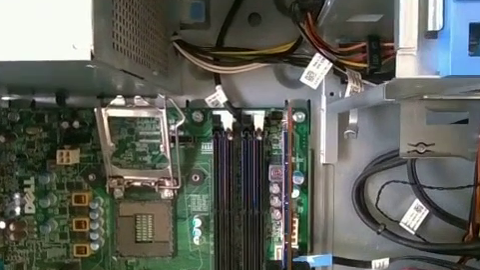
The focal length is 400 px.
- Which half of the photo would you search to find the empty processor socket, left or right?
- Left.
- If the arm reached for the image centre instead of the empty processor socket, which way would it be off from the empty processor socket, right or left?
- Right.
